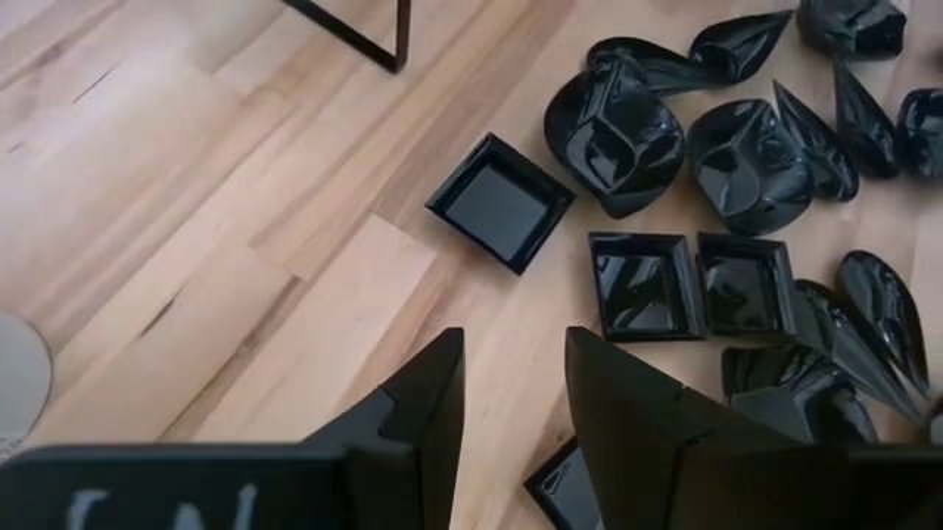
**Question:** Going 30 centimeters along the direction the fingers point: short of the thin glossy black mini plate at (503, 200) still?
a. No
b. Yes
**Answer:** a.

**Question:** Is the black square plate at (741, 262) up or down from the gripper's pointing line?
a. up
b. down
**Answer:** b.

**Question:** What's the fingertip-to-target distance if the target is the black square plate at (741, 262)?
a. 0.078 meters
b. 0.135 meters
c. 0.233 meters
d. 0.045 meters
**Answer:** c.

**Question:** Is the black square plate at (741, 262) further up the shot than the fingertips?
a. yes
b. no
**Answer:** a.

